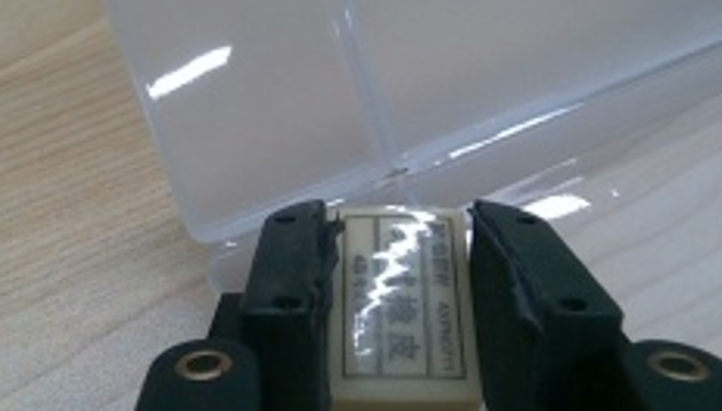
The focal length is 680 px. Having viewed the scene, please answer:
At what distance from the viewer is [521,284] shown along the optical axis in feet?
0.273

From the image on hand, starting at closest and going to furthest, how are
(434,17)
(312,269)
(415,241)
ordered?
(312,269)
(415,241)
(434,17)

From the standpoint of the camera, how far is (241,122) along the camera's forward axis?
12.4 centimetres

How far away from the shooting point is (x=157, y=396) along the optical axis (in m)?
0.065

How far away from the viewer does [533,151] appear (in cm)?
15.8

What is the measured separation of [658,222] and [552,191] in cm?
2.5

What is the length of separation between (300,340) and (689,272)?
0.111 metres

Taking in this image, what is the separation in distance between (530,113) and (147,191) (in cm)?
8.8

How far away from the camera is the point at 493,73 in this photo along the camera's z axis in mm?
145

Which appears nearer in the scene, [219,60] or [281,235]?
[281,235]

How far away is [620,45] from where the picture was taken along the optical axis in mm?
158

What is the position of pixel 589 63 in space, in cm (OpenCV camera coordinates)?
(5.1, -3.2, 15.5)

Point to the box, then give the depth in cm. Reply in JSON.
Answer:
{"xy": [642, 82], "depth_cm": 16.3}

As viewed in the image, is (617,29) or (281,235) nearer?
(281,235)

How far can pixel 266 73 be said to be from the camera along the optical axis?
125 mm

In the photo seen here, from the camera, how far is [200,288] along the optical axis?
0.466 ft

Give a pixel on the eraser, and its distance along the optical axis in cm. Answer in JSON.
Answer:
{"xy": [406, 316], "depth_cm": 9.8}

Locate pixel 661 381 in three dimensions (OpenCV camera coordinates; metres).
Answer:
(0.030, 0.018, 0.069)

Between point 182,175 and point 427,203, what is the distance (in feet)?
0.175
